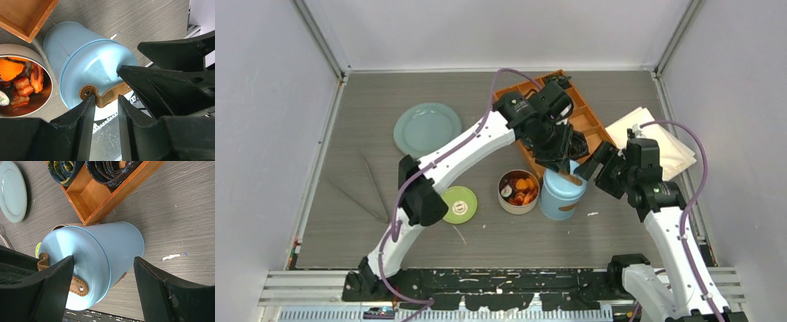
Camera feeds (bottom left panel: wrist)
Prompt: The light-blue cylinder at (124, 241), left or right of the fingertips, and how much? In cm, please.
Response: right by 3.1

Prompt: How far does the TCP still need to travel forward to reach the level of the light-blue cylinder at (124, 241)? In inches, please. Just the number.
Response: 1.9

